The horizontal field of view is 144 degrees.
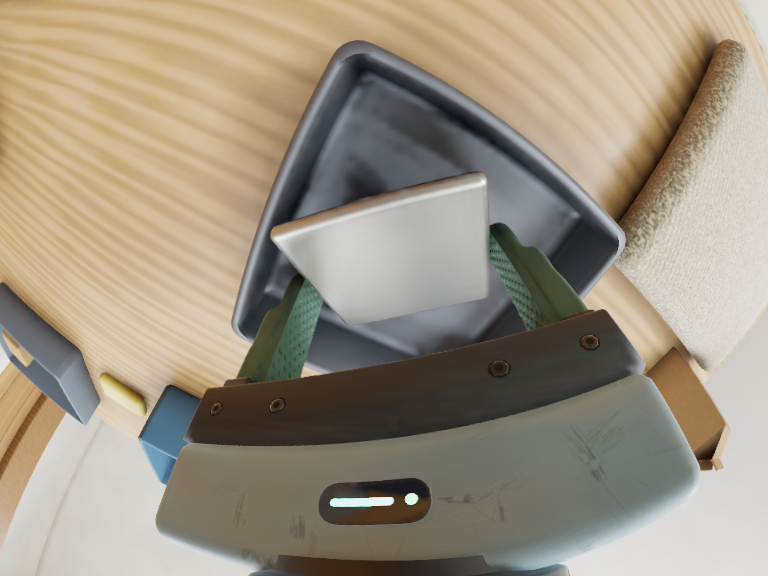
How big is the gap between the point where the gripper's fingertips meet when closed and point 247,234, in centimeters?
10.0

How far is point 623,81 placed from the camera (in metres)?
0.112

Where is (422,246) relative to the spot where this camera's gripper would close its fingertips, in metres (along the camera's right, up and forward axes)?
(0.009, 0.006, -0.023)

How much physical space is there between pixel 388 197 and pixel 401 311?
82 millimetres

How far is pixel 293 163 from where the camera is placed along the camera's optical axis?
0.108 m

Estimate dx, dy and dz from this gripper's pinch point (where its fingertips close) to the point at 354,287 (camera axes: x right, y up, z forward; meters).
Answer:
(-0.022, -0.011, -0.001)

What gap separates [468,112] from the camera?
9.6 cm

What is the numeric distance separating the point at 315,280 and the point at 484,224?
8.1 cm

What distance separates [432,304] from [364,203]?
81mm

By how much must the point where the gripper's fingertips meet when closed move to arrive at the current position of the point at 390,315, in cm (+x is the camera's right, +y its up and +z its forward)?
(-0.4, -2.8, 2.7)

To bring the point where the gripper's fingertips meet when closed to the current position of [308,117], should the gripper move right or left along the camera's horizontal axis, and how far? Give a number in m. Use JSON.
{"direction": "left", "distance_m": 0.035}

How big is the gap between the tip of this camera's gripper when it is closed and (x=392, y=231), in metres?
0.034

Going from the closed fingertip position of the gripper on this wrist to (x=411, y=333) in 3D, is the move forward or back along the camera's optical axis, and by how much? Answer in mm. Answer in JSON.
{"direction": "forward", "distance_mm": 59}

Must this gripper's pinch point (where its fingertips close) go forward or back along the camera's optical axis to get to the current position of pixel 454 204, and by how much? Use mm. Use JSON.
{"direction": "back", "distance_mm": 42}

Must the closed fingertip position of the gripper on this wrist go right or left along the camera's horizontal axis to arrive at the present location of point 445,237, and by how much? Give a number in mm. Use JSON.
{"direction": "right", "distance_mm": 18}

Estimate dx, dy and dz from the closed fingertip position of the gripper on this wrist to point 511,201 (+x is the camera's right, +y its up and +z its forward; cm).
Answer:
(6.4, 3.7, 0.4)

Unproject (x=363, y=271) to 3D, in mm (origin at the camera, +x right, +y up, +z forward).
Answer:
(-9, 8, 141)

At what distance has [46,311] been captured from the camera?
0.234 m

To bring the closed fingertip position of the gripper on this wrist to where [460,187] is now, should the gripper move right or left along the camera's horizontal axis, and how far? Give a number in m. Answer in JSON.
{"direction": "right", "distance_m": 0.020}

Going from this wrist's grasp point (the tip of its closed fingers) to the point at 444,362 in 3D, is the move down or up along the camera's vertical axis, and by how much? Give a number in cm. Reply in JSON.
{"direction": "down", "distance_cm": 2.7}
